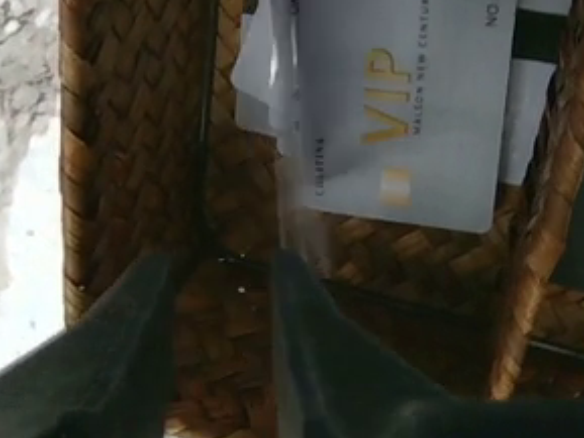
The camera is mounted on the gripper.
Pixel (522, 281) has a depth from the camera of 14.9cm.
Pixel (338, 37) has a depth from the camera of 20.6cm.
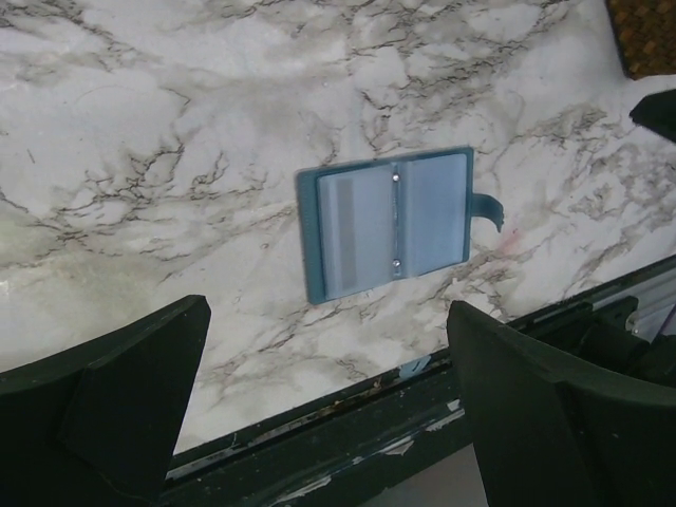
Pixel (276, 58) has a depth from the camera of 25.7cm.
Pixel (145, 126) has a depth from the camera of 23.6cm.
